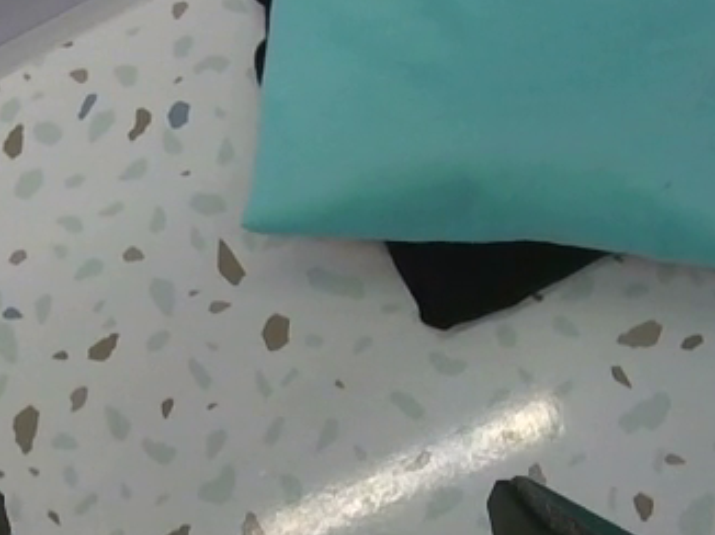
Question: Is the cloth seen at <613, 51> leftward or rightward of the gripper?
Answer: Right

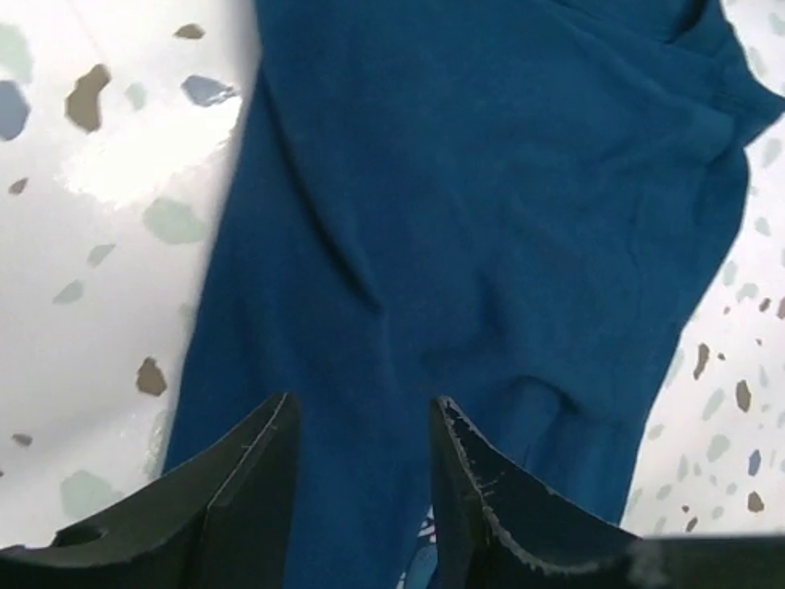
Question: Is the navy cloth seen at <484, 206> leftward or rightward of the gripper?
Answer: Right

